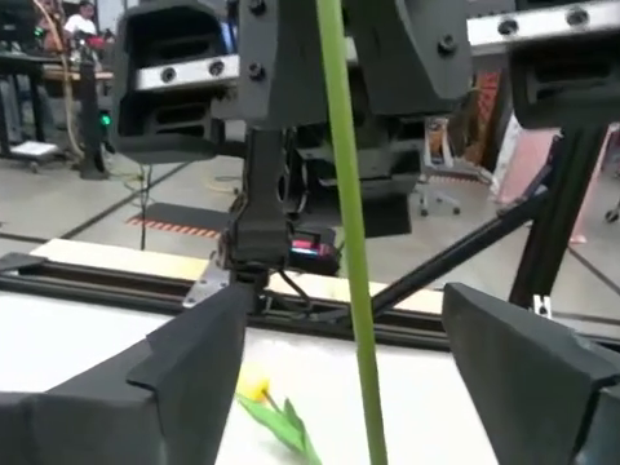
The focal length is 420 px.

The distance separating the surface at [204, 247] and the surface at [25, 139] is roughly 262.2 cm.
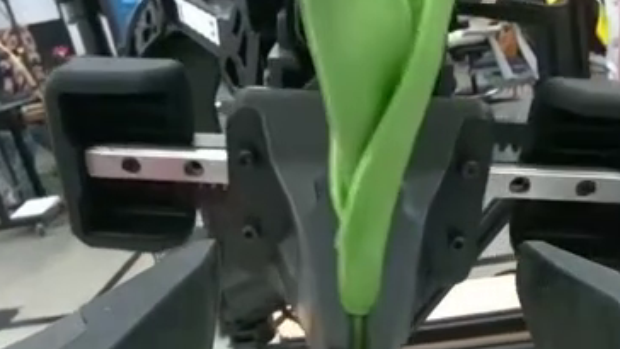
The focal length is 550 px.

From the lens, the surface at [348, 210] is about 10.3 cm away.
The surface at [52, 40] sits 494.4 cm from the camera.
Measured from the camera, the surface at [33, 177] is 447.9 cm away.
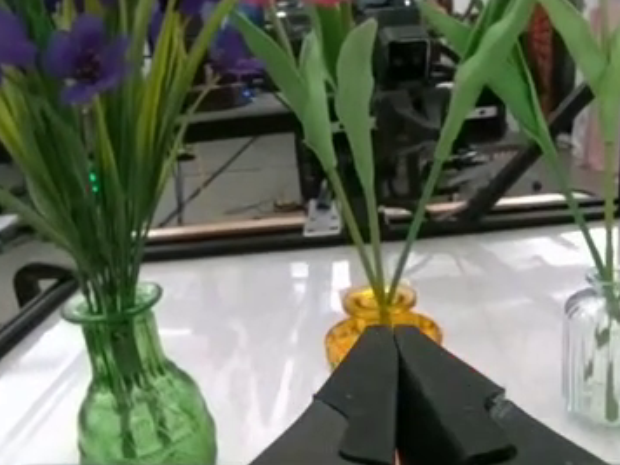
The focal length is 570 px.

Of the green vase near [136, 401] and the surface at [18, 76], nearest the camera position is the surface at [18, 76].
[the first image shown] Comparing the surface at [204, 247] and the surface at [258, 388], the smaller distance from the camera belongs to the surface at [258, 388].
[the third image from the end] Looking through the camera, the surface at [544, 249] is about 49.8 cm away.
